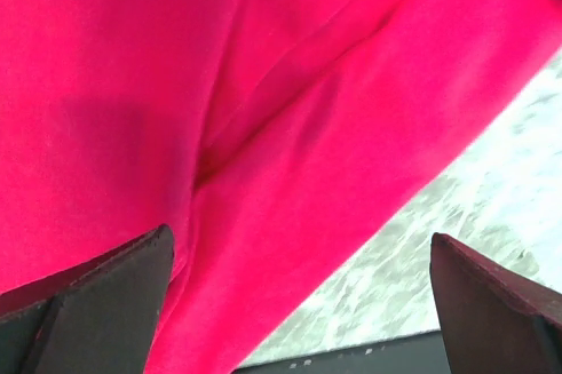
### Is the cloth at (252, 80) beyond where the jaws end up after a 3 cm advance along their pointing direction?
yes

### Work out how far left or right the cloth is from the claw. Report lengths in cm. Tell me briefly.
2.1 cm left, approximately.

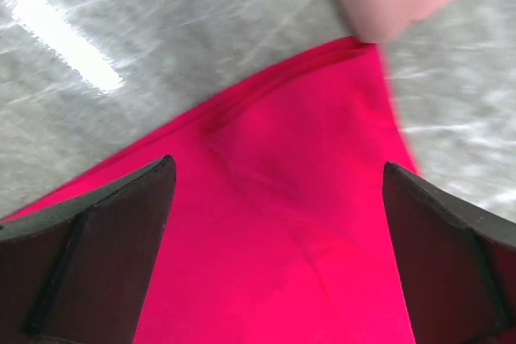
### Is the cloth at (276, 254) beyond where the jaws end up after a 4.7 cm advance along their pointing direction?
no

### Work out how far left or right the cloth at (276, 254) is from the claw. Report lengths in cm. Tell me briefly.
0.7 cm left, approximately.

